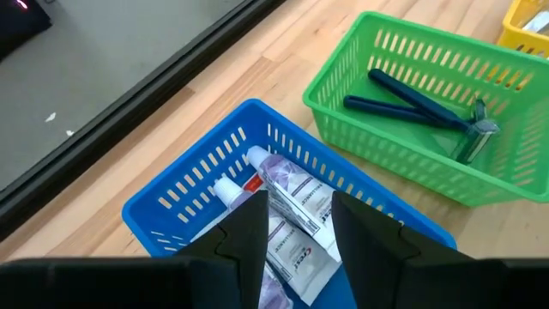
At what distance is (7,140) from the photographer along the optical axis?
4.437ft

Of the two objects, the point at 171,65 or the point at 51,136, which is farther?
the point at 51,136

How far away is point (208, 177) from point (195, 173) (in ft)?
0.040

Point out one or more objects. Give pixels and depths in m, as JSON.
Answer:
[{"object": "blue bin", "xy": [197, 185], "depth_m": 0.192}]

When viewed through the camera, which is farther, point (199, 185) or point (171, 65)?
point (171, 65)

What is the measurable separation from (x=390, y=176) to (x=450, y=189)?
42 millimetres

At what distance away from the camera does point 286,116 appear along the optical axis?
255 millimetres

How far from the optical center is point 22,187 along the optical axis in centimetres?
22.3

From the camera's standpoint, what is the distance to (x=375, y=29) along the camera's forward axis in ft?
0.767

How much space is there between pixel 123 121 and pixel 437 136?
274 mm

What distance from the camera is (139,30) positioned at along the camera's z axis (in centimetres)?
170.6

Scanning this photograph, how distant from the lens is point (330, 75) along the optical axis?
0.211m

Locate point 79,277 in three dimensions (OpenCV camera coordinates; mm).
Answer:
(-25, 15, 35)

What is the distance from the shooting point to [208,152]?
18.5cm

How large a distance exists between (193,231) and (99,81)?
5.427ft

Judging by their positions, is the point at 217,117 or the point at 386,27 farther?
the point at 217,117

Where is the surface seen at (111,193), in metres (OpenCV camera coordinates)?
(-0.138, 0.030, 0.230)

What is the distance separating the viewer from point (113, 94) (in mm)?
1447
